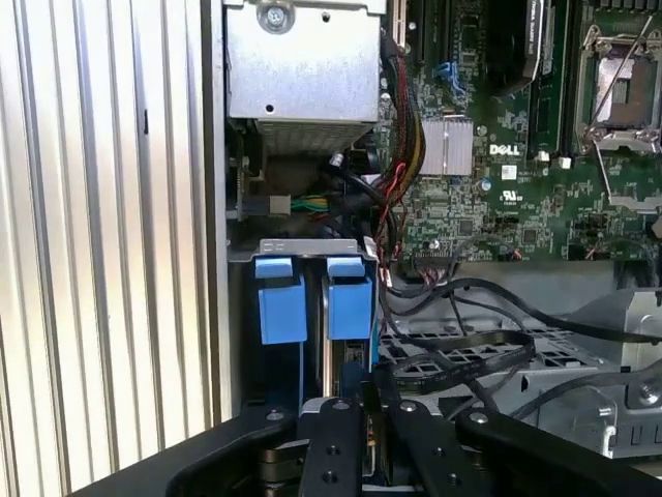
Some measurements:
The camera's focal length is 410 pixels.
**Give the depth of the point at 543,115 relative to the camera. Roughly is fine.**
32 centimetres

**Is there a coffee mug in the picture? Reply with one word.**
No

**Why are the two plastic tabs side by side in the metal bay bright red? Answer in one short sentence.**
The two plastic tabs are blue, not red.

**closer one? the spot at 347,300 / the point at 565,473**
The point at 565,473

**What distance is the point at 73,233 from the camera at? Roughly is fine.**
31 centimetres

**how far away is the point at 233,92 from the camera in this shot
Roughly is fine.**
16 centimetres

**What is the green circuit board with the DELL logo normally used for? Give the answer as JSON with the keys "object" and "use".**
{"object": "green circuit board", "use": "connecting the parts of a computer so they can work together"}

